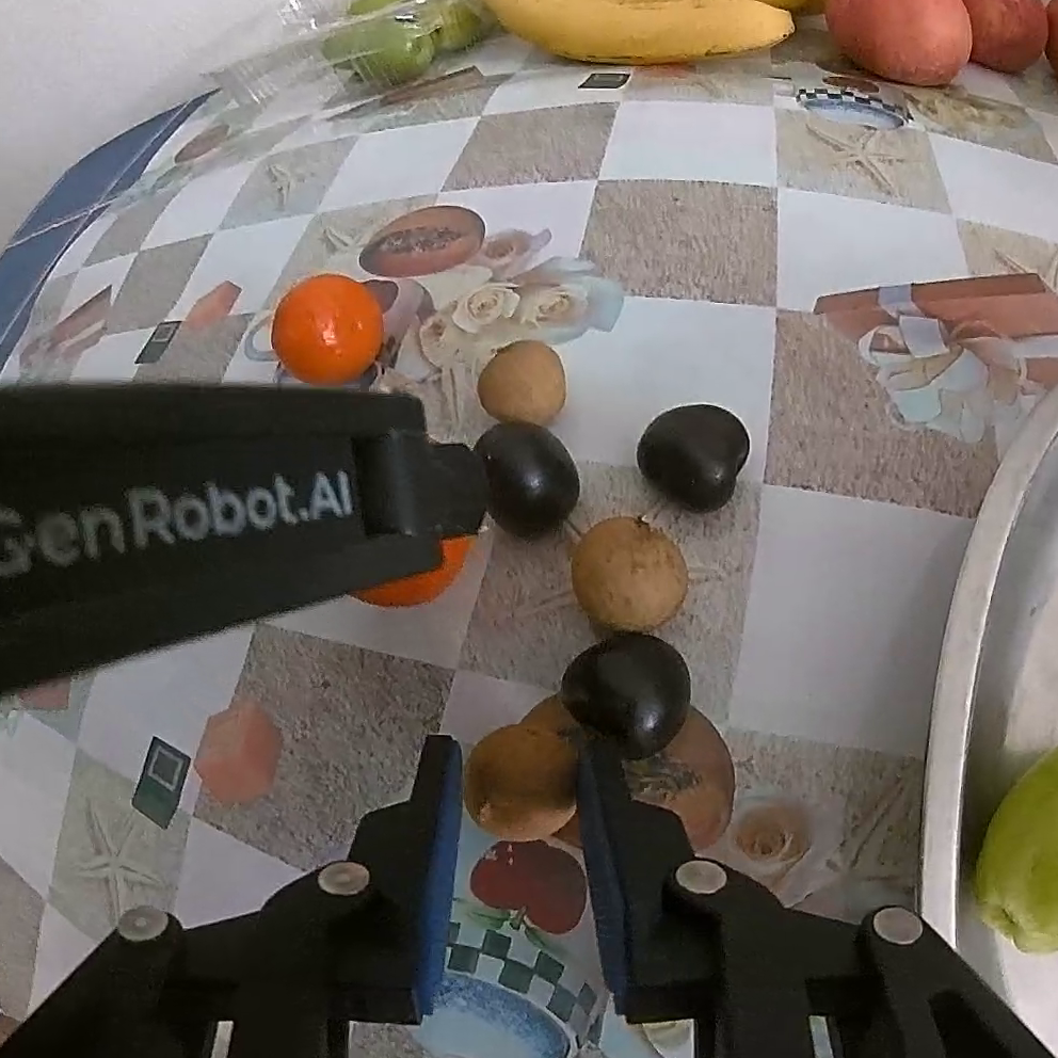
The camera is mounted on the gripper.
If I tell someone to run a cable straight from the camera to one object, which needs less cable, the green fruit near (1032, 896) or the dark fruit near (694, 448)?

The green fruit.

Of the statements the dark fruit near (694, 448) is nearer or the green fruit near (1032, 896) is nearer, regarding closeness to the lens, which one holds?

The green fruit is nearer.

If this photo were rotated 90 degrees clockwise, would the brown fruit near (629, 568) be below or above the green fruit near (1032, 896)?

Above.

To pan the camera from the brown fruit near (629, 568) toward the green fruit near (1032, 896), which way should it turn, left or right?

Right.

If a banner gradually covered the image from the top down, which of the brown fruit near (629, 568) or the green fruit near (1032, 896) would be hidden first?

The brown fruit.

